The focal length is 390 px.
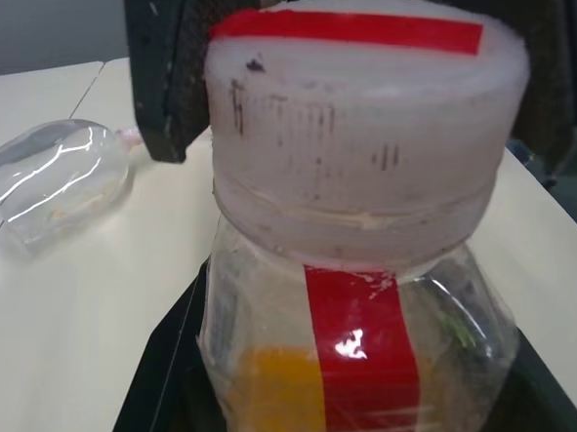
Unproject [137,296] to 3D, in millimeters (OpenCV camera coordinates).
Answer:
(-90, 49, 229)

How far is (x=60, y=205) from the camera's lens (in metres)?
0.258

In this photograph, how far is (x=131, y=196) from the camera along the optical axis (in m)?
0.302

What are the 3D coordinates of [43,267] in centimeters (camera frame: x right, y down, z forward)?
(-16.5, 3.5, 25.7)

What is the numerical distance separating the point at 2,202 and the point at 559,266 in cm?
33.2

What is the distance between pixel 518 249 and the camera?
0.748 ft

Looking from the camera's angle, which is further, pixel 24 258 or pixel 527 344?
pixel 24 258

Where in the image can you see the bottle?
[355,276]

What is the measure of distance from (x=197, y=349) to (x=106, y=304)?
0.192m

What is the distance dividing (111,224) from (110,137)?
6.3 cm

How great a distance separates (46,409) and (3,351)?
52 mm

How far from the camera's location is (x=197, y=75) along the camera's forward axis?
61mm

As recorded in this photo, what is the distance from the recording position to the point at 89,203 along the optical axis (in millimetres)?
277

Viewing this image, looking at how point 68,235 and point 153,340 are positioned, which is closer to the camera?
point 153,340

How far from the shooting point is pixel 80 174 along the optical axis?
0.846 ft

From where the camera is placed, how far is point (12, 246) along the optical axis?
27.6 cm

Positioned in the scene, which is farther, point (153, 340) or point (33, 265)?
point (33, 265)

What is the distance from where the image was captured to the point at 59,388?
191 mm
